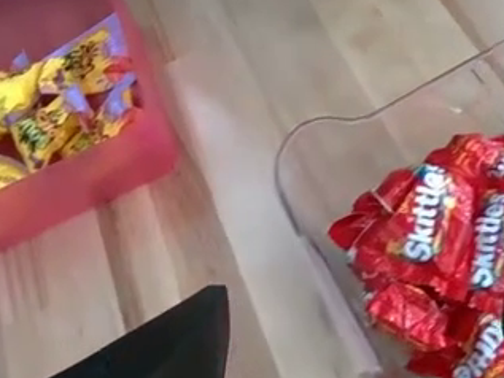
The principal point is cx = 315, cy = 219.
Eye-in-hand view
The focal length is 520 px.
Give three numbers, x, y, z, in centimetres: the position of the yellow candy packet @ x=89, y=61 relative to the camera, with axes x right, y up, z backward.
(-19.4, 12.9, -42.3)
